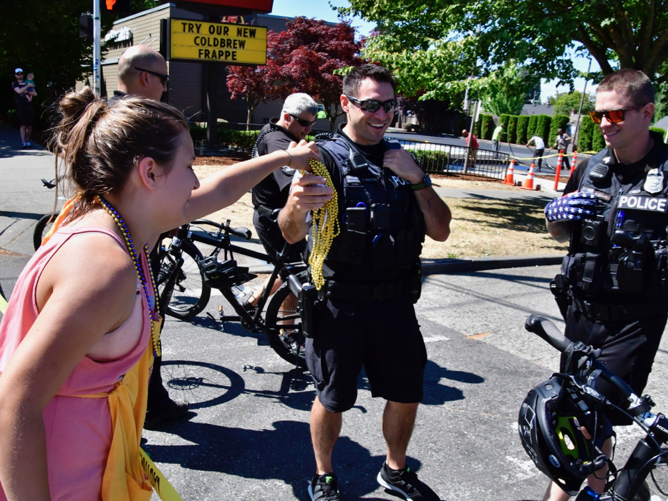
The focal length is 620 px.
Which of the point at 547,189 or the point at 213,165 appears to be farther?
the point at 547,189

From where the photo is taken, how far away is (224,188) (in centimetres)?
206

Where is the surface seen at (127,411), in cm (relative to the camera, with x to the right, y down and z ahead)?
(-51, 40, 154)

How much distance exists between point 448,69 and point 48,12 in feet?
44.7

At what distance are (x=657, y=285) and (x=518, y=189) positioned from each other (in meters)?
15.8

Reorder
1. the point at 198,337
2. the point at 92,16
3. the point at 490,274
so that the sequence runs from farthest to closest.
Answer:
the point at 92,16
the point at 490,274
the point at 198,337

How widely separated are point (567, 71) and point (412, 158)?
10.3 metres

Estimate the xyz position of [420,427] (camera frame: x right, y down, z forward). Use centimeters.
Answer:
(57, 116, 406)

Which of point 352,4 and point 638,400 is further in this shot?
point 352,4

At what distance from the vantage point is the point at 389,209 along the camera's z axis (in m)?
2.90

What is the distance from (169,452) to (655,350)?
8.71 ft

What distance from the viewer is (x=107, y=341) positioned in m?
1.40

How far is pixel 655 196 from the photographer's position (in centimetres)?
286

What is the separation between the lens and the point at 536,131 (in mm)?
47682

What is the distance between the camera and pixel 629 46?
11.2 meters

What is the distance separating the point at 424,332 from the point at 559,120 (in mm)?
45909

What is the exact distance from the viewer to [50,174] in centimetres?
1219

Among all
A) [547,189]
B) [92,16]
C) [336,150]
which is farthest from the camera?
[547,189]

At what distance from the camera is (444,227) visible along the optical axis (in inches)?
122

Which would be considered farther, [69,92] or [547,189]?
[547,189]

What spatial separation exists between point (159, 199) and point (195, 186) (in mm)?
155

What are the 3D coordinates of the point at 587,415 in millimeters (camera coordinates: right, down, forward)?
(872, 566, 2111)

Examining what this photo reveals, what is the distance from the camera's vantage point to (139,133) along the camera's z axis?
1498mm
